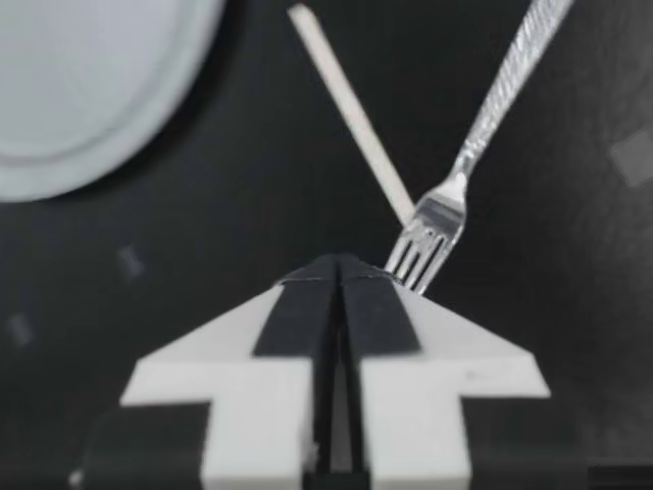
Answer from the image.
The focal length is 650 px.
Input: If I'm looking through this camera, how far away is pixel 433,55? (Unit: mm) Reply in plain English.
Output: Pixel 433,55 is at a depth of 326 mm.
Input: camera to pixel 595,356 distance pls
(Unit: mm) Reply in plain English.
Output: The photo places pixel 595,356 at a depth of 313 mm.
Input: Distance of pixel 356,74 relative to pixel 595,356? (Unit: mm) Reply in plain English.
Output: Between pixel 595,356 and pixel 356,74, the distance is 184 mm.
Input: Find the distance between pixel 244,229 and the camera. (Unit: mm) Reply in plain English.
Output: From the viewpoint of this photo, pixel 244,229 is 357 mm away.
